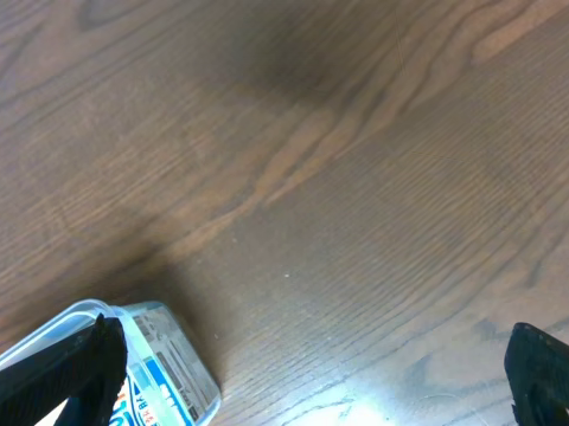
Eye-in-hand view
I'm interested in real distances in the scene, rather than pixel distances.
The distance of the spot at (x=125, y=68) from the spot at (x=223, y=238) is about 19.4 centimetres.
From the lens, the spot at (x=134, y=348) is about 27.9 centimetres away.
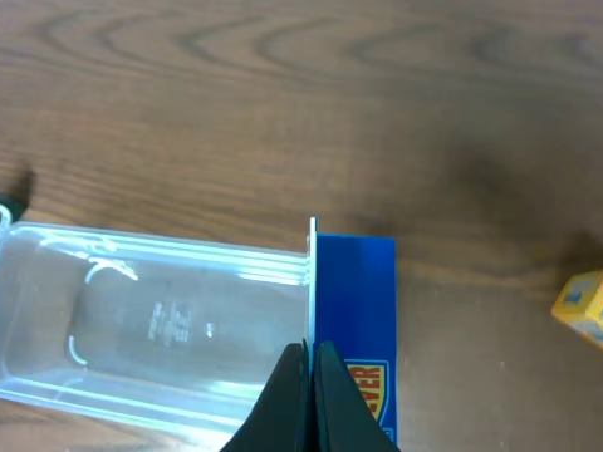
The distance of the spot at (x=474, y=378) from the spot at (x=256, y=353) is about 19.6 centimetres.
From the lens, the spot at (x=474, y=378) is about 35.3 centimetres away.
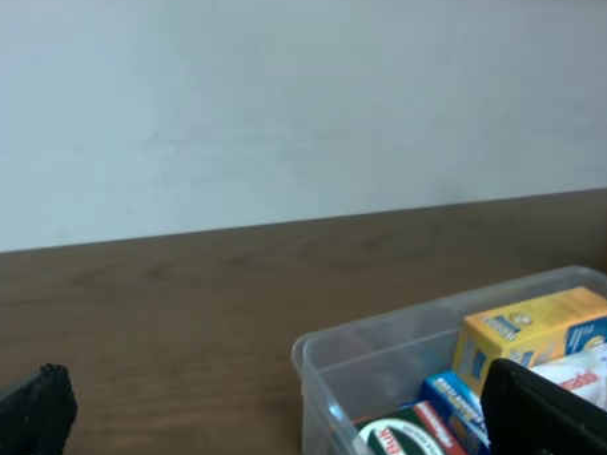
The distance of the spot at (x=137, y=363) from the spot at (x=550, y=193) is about 86.0 centimetres.
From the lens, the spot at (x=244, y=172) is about 63.3 centimetres away.
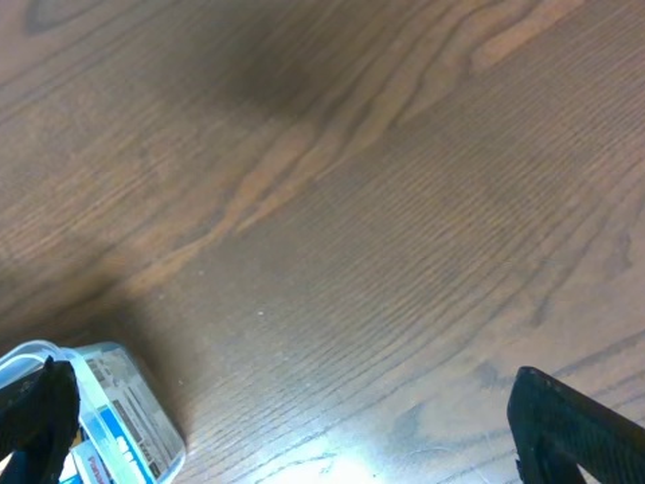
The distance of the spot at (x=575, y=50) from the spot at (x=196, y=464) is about 42.6 centimetres.
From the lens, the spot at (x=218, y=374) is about 33.0 centimetres away.
